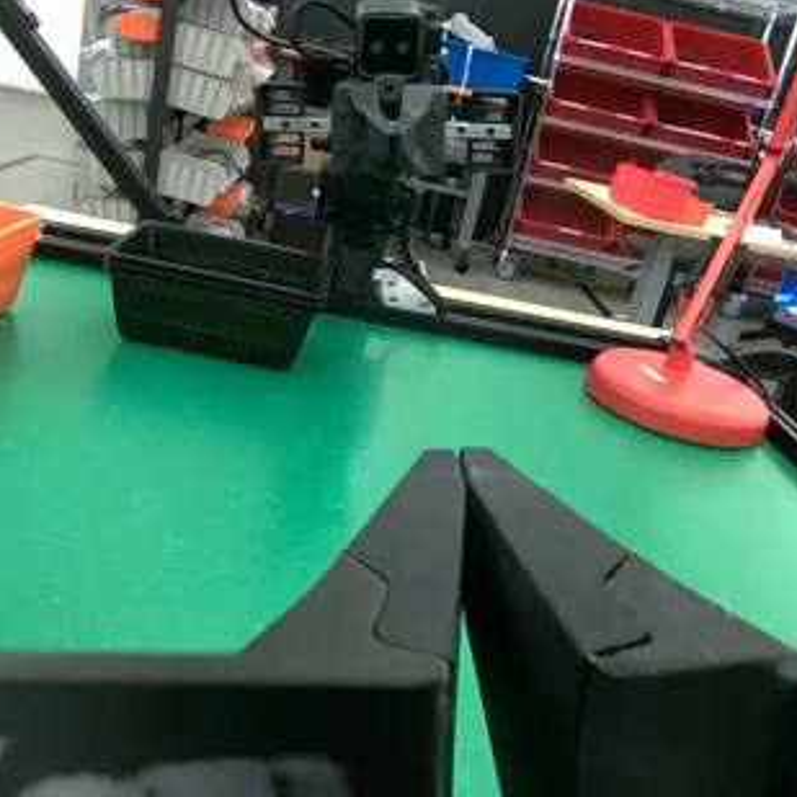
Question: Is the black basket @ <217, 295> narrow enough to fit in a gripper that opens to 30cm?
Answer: yep

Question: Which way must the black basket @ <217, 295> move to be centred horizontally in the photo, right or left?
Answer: right

